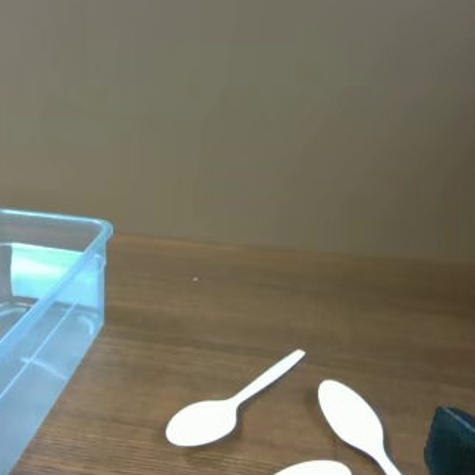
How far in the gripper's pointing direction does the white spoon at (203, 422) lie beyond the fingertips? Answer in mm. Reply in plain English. The forward offset of the white spoon at (203, 422) from the gripper's fingertips along the approach axis is 185 millimetres.
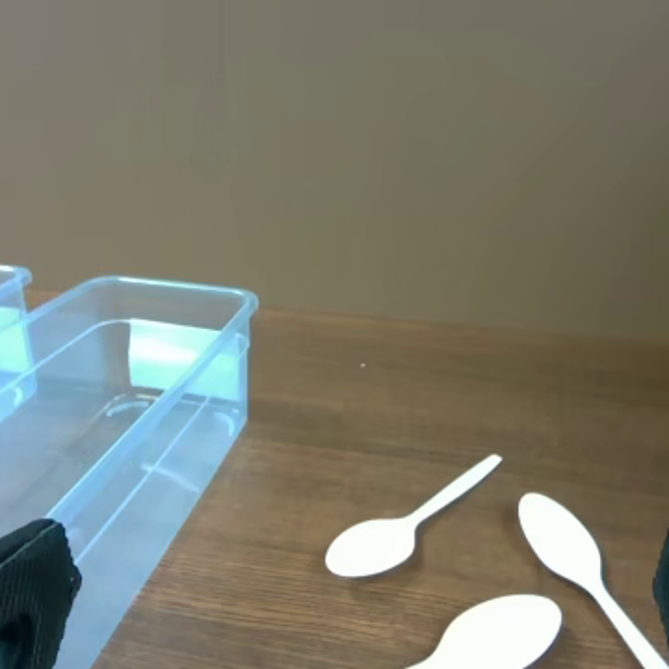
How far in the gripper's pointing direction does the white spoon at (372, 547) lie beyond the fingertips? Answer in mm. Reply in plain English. The forward offset of the white spoon at (372, 547) from the gripper's fingertips along the approach axis is 186 millimetres.
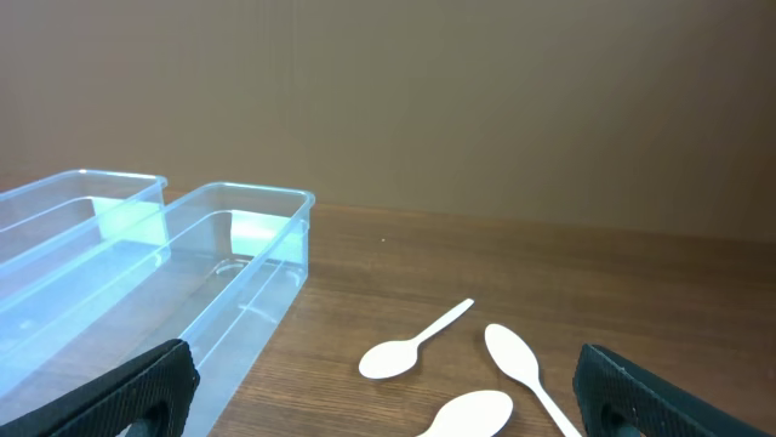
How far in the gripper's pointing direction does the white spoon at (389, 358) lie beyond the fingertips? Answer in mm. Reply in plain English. The forward offset of the white spoon at (389, 358) from the gripper's fingertips along the approach axis is 186 millimetres.
